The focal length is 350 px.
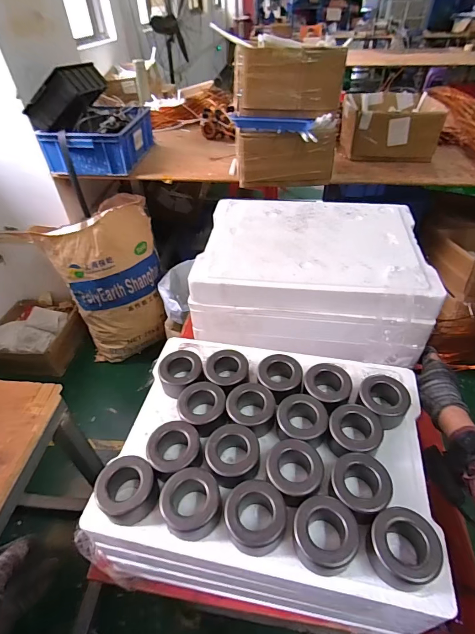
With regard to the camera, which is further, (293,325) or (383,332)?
(293,325)

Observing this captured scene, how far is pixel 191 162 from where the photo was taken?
1.321 metres

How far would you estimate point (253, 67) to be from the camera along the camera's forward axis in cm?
95.6

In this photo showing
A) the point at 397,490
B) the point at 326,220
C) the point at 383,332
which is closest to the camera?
the point at 397,490

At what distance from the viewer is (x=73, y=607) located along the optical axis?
3.047ft

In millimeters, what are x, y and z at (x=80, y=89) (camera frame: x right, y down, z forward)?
(-493, -715, 1097)

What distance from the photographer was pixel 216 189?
8.724 feet

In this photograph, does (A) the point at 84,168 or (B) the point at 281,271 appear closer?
(B) the point at 281,271

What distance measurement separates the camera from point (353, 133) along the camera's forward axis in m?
1.286

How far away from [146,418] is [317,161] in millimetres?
945

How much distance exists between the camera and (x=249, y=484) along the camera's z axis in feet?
1.209

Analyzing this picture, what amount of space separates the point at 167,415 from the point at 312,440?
0.639 feet

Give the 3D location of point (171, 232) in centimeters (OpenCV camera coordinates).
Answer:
(-39.0, -49.9, 207.3)

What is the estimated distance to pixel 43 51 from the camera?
1.167 metres

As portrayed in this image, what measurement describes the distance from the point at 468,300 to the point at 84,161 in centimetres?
148.9

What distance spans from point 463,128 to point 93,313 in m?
1.738

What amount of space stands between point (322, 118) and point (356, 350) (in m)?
0.806

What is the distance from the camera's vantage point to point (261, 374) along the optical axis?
0.478m

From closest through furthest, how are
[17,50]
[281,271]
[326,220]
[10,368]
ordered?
[281,271] < [326,220] < [17,50] < [10,368]

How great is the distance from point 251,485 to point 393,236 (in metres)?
0.470

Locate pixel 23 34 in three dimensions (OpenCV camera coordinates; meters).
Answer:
(-0.661, -0.872, 1.077)

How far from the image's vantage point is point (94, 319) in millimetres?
1462

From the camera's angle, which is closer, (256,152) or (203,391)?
(203,391)
